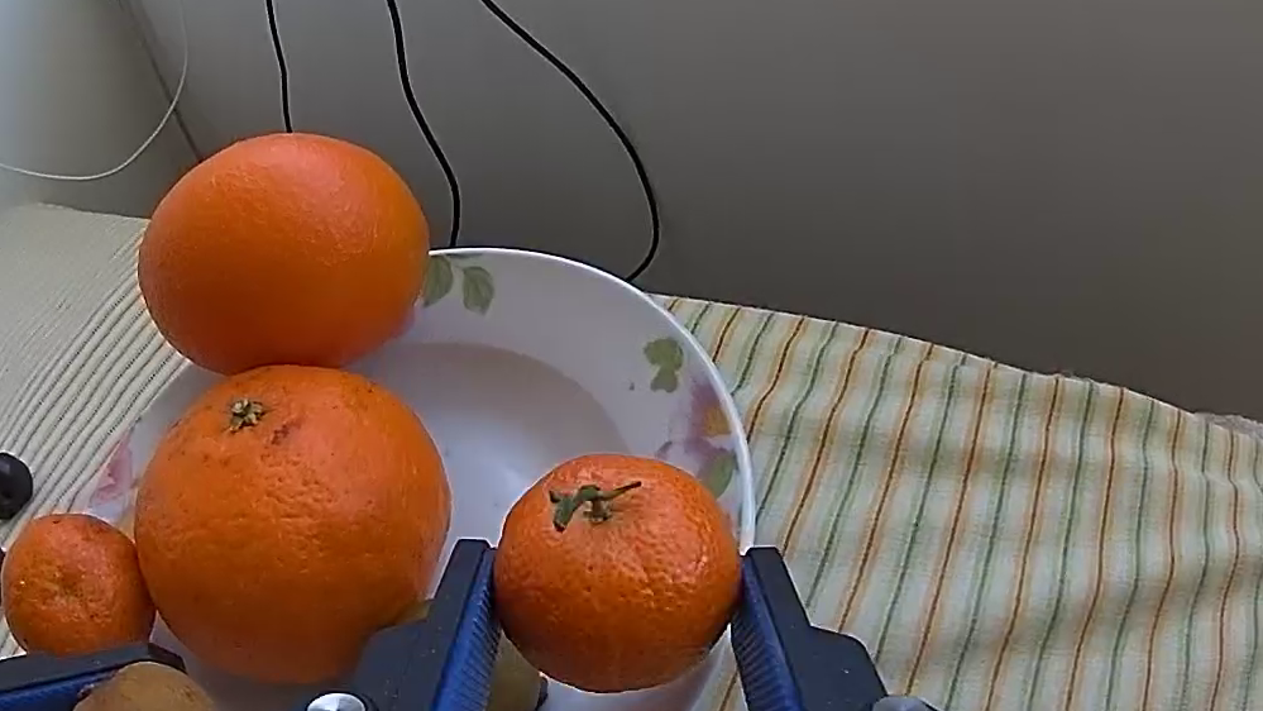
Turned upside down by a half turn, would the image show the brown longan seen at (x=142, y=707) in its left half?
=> No.
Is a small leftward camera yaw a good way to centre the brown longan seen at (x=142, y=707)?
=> Yes.
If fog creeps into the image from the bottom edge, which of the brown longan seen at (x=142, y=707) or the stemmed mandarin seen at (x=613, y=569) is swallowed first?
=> The brown longan.
